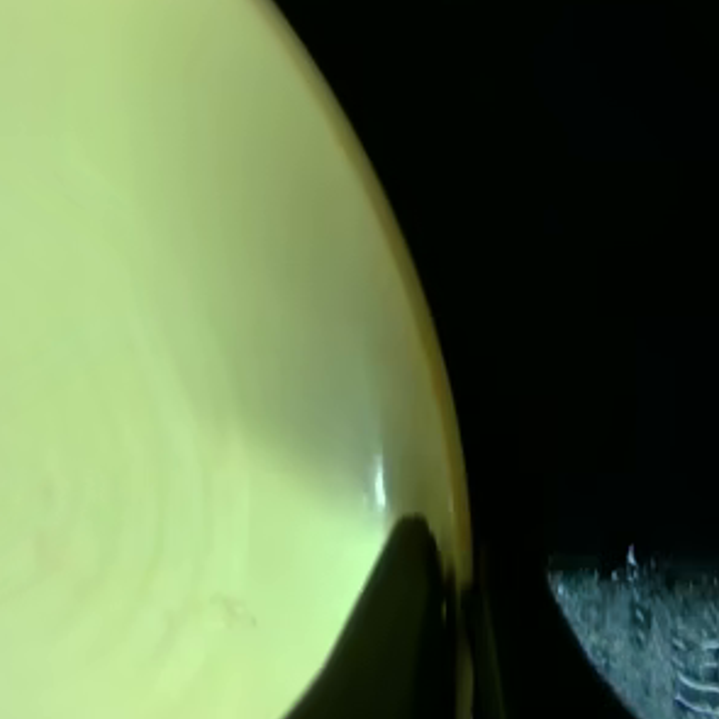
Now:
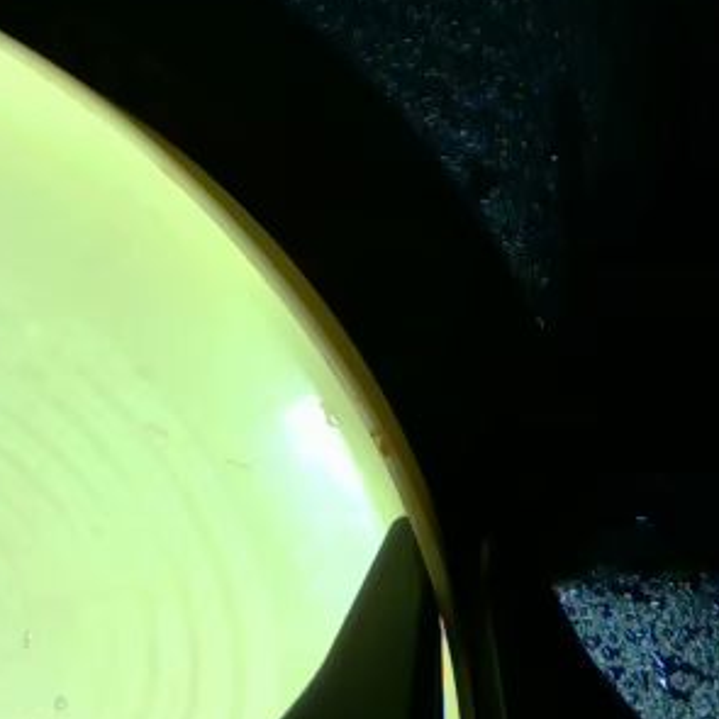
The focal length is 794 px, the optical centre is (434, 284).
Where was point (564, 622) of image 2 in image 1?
on the gripper
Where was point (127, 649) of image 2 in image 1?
out of view
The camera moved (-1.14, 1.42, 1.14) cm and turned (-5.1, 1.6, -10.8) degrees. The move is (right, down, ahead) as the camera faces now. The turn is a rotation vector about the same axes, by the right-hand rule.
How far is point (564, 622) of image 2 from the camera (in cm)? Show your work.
Match in image 1: it moves with the camera, so can't triangulate
Estimated depth ≈ 6.7 cm
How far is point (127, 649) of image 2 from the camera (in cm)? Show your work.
Match in image 1: out of view, so can't triangulate
Estimated depth ≈ 11.5 cm
